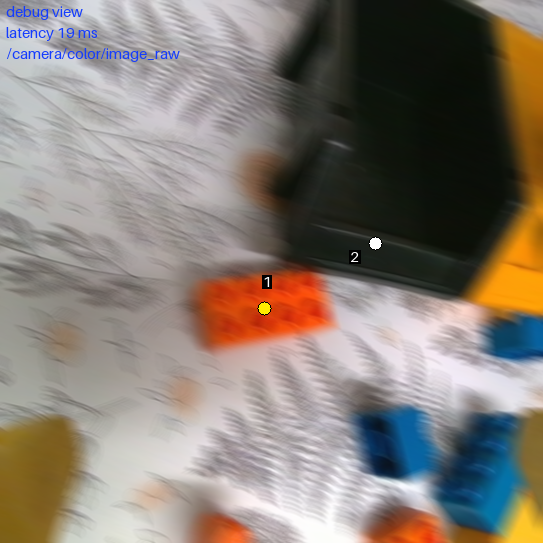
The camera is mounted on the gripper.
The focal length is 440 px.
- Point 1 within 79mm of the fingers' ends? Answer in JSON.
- {"estimate": false}
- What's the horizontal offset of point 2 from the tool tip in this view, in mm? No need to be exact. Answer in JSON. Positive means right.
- {"right_mm": 42}
